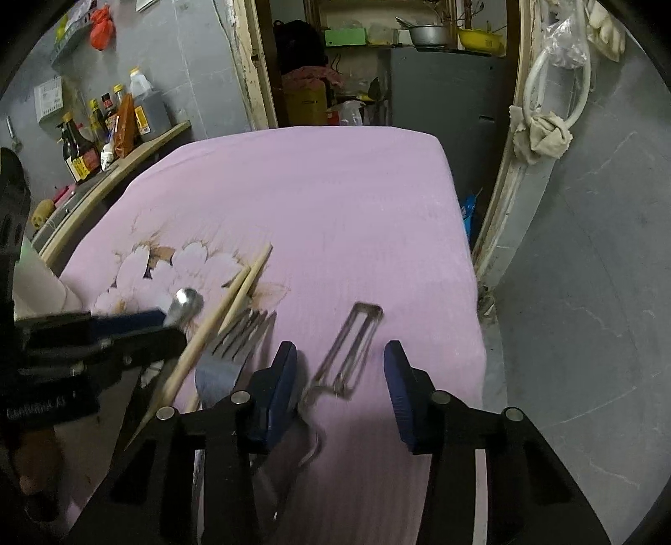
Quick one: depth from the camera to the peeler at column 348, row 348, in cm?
12.6 cm.
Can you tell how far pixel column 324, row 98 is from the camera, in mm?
1241 mm.
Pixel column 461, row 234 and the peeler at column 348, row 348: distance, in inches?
4.8 in.
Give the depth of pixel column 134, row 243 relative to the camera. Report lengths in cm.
19.9 cm.
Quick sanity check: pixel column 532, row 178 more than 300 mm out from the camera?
Yes.
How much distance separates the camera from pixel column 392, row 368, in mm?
104 mm.
